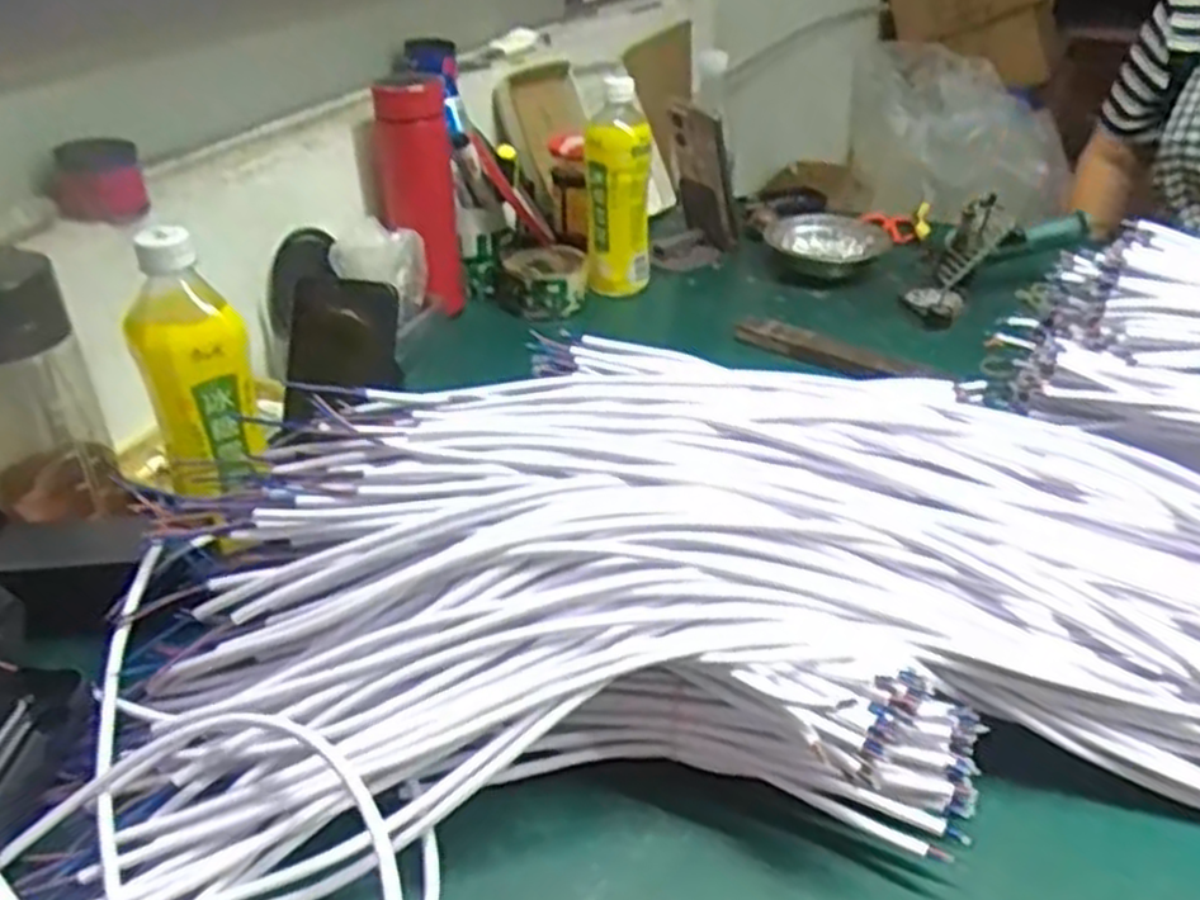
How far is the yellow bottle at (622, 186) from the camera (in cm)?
93.2
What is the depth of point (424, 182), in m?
0.814
